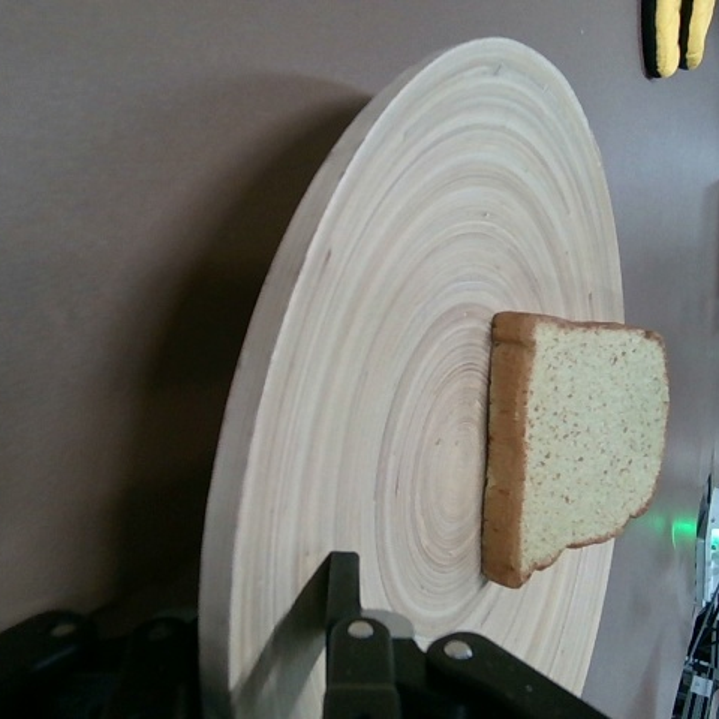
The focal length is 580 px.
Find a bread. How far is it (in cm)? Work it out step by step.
Pixel: (578, 388)
Edge pixels: (570, 546), (582, 323)
Apparent size = √((582 - 570)² + (546 - 323)²) = 223 px
Actual size ≈ 10.0 cm
Depth = focal length × actual size / apparent size = 580 × 10.0 / 223 = 26.0 cm
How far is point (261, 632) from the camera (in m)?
0.111
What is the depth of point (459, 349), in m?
0.217
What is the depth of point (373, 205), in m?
0.143
